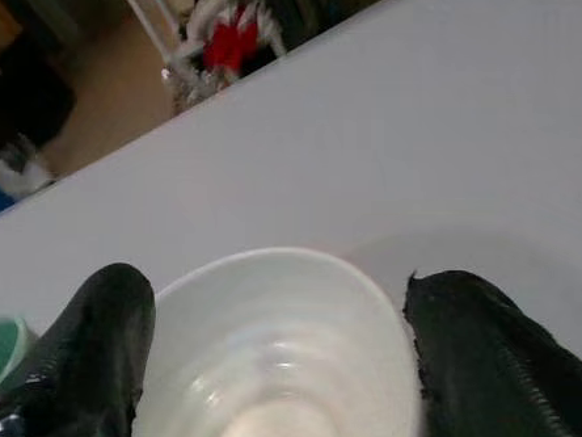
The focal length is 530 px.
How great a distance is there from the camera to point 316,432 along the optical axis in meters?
0.223

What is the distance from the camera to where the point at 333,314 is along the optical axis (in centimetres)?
22.9

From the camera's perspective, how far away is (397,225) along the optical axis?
0.321m

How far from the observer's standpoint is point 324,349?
232 mm

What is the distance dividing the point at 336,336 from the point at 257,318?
1.54 inches

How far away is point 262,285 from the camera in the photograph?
243 millimetres

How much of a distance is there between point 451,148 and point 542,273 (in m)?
0.121

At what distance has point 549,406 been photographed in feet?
0.213

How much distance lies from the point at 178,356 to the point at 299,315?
62 millimetres

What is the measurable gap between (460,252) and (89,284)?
0.227 metres

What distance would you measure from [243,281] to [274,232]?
13.0 centimetres

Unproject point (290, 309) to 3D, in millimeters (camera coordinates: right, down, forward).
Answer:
(-1, 41, 241)

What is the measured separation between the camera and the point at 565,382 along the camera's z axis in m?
0.066

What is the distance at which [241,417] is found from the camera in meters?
0.243

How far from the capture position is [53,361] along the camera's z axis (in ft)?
0.206

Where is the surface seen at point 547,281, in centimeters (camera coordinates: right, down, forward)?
(11.5, 2.9, 24.9)

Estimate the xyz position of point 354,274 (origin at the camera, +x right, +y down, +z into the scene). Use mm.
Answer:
(25, 23, 218)

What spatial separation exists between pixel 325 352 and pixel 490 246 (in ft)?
0.351
